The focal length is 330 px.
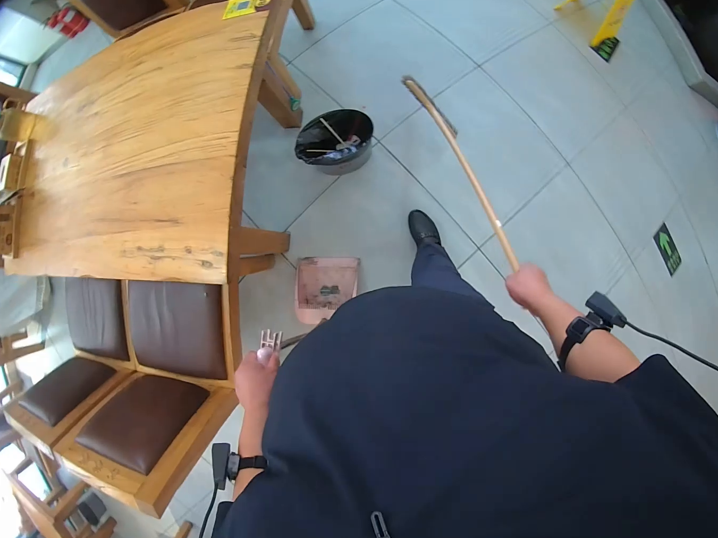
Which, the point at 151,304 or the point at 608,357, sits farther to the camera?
the point at 151,304

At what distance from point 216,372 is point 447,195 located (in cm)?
109.4

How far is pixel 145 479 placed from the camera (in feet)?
1.639

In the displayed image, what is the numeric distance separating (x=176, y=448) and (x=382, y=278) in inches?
38.74

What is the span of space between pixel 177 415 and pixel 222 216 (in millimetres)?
597

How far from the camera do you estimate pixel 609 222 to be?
1.231m

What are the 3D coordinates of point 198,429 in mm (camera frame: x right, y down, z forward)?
(-443, 409, 719)

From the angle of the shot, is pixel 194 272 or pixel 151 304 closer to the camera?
pixel 194 272

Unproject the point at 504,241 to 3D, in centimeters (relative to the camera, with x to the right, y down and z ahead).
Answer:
(29.6, -6.1, 62.3)

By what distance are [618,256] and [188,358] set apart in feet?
6.233

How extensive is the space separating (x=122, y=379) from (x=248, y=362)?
2.545 feet

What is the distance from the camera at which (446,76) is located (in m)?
1.207

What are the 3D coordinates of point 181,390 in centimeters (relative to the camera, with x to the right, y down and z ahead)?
(-57.5, 36.2, 87.2)

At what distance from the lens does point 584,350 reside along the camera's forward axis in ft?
1.120

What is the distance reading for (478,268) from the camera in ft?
4.015

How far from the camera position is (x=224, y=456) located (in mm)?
391

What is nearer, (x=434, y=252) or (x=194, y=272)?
(x=194, y=272)

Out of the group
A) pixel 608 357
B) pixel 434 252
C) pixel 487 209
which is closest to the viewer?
pixel 608 357

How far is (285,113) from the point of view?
1.131 m

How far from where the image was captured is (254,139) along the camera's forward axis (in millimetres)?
1258

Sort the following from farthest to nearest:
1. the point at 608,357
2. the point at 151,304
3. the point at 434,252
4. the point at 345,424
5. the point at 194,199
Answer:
the point at 434,252
the point at 151,304
the point at 194,199
the point at 608,357
the point at 345,424

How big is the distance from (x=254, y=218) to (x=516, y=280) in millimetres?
1135

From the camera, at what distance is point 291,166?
129.9 cm
